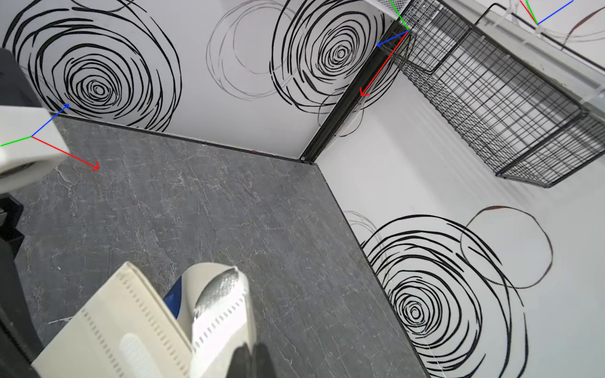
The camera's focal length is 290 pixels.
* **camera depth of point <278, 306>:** 17.8 inches.
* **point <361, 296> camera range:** 22.6 inches.
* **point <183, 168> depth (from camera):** 20.4 inches.
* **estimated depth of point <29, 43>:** 15.8 inches.
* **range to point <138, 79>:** 20.2 inches.
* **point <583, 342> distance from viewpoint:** 18.1 inches.
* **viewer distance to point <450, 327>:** 22.5 inches.
